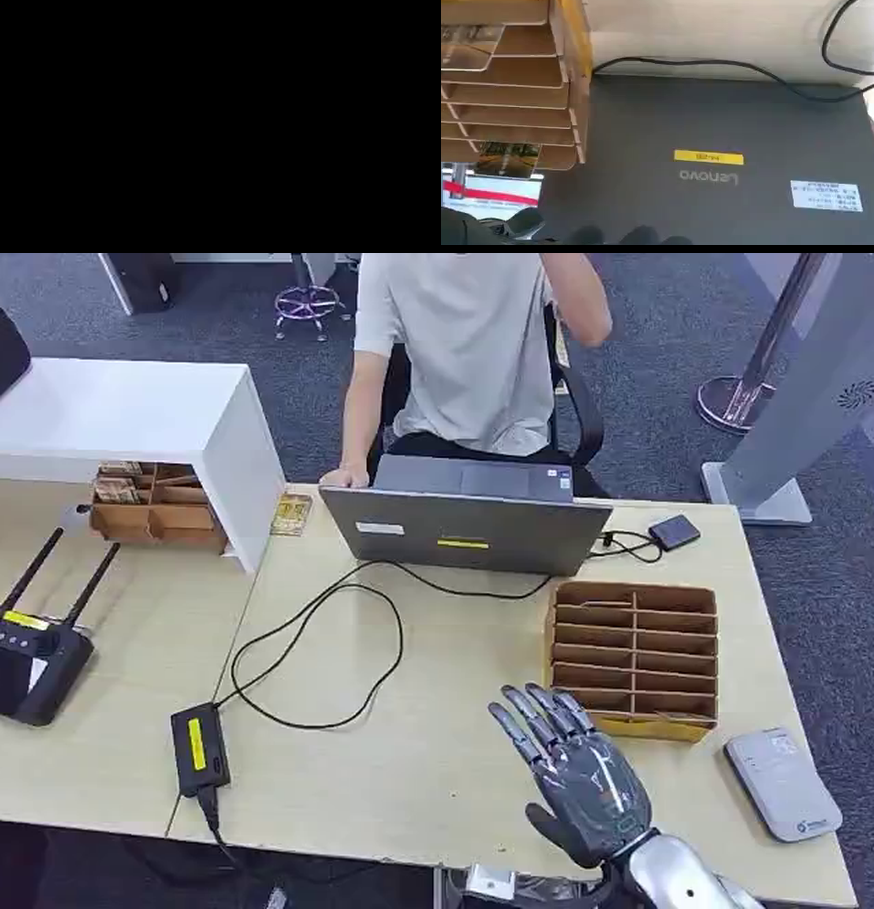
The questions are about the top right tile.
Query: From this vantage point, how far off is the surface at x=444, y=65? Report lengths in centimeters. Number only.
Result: 20.0
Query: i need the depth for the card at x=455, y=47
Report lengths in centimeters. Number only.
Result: 20.9
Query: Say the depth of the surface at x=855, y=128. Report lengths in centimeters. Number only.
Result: 45.2
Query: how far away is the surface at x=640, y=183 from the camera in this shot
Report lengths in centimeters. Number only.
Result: 40.7
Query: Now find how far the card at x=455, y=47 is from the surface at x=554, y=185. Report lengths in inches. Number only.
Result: 8.6
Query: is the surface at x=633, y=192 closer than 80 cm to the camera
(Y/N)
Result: Y
